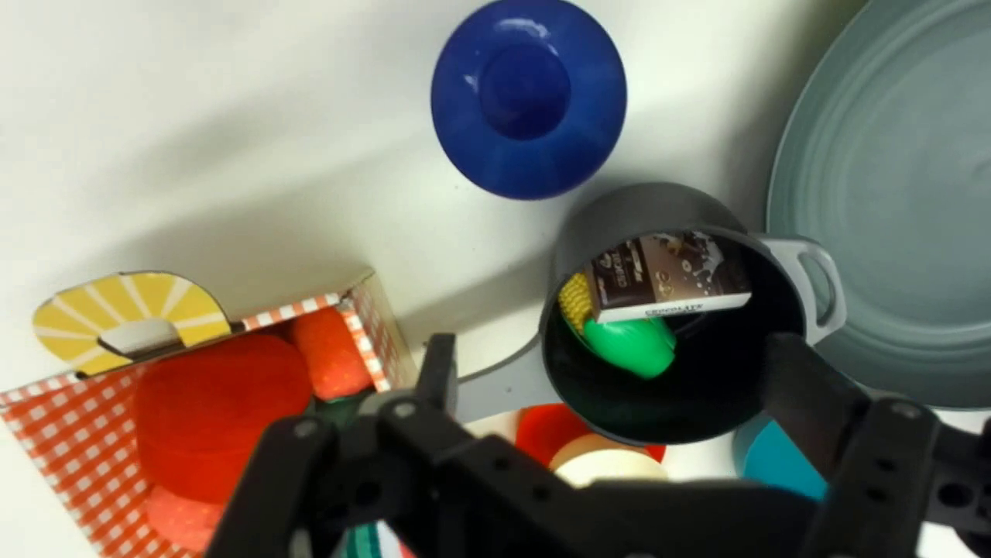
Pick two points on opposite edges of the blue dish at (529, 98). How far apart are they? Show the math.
Actual size: about 7.6 cm
Edges: (431, 99), (625, 99)
Size in pixels = 625 - 431 = 194 px
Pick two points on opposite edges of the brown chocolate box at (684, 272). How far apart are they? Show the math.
Actual size: about 7.6 cm
Edges: (587, 284), (742, 265)
Size in pixels = sqrt((742 - 587)^2 + (284 - 265)^2) = 156 px
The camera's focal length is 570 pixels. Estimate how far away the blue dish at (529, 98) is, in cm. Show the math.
Depth = focal length * actual size / size in pixels = 570 * 7.6 / 194 = 22.3 cm
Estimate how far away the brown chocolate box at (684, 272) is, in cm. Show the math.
Depth = focal length * actual size / size in pixels = 570 * 7.6 / 156 = 27.8 cm
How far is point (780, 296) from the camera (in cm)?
25.6
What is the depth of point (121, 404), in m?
0.308
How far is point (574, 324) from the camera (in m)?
0.303
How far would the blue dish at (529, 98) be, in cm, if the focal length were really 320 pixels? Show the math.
Depth = focal length * actual size / size in pixels = 320 * 7.6 / 194 = 12.5 cm
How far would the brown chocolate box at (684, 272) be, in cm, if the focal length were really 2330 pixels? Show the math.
Depth = focal length * actual size / size in pixels = 2330 * 7.6 / 156 = 113.5 cm
